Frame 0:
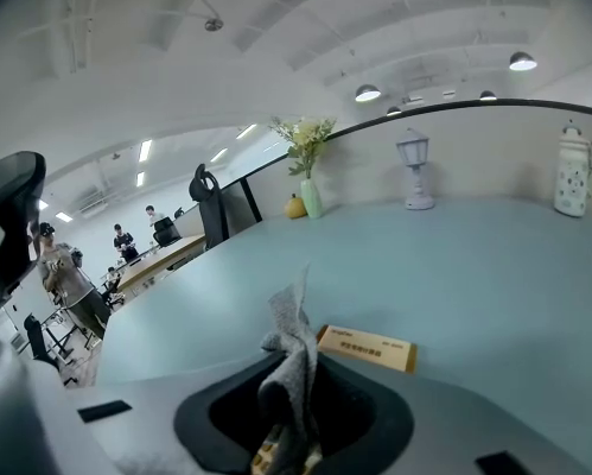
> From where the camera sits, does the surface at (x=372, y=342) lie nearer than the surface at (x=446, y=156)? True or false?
True
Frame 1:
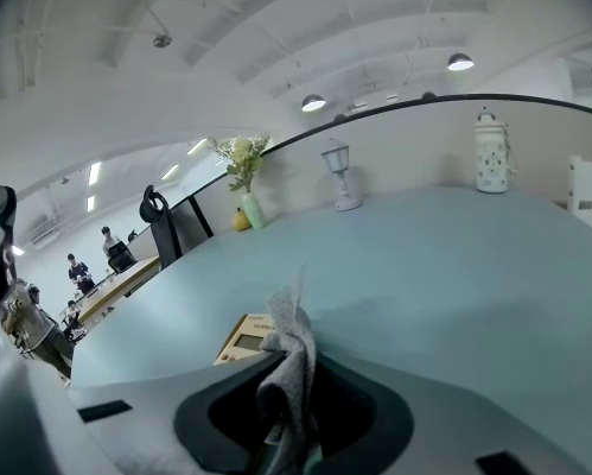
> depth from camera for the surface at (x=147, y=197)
Approximately 0.791 meters.
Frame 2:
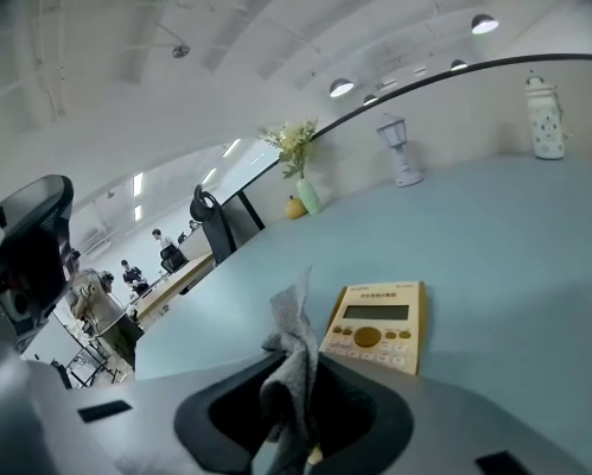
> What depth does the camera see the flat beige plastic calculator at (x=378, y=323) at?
Approximately 0.119 meters.
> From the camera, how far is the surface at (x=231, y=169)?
About 5.796 meters from the camera.
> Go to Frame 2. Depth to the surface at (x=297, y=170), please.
Around 0.584 meters.
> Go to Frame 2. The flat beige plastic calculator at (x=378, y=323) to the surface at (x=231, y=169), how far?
Best guess: 6.542 meters.
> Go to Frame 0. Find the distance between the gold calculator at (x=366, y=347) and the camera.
I'd say 0.113 meters.
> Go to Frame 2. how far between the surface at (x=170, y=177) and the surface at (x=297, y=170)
approx 4.997 meters
